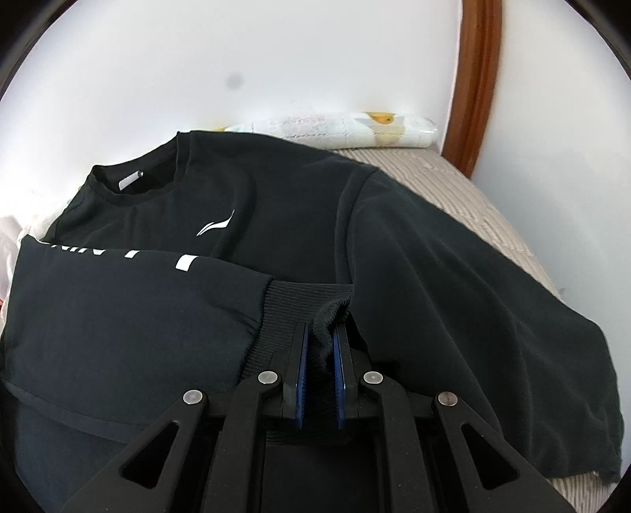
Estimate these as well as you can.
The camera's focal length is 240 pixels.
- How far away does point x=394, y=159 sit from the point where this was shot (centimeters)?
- 32 centimeters
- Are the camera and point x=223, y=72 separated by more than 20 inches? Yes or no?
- No
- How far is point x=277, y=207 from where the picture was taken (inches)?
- 9 inches
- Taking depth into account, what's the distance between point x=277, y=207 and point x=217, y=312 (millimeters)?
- 120 millimeters
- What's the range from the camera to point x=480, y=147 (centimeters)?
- 35 centimeters
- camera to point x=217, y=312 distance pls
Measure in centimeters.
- 14 centimeters
